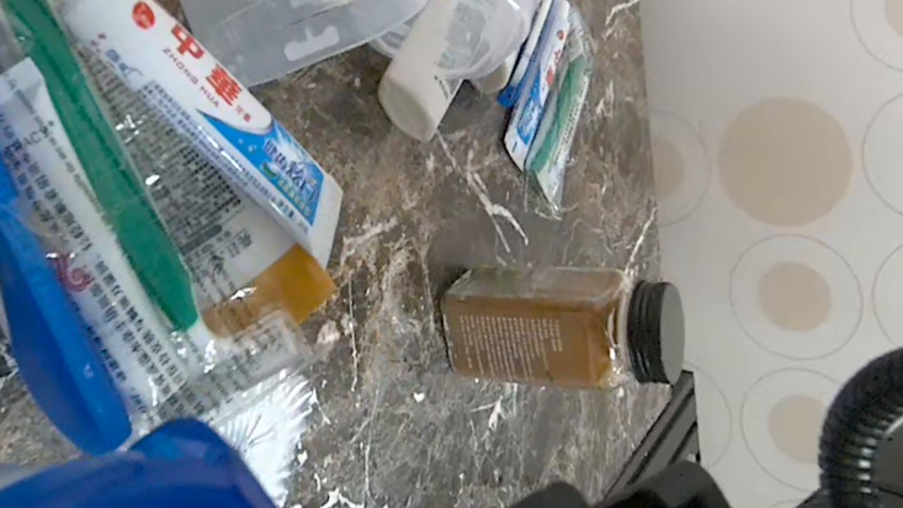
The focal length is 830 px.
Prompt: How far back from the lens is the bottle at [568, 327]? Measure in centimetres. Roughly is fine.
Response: 37 centimetres.

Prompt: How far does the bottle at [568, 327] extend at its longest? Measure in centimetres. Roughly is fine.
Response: 11 centimetres.

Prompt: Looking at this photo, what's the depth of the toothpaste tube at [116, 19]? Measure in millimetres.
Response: 193 millimetres.

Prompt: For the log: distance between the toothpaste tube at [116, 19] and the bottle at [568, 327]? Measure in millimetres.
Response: 256 millimetres.

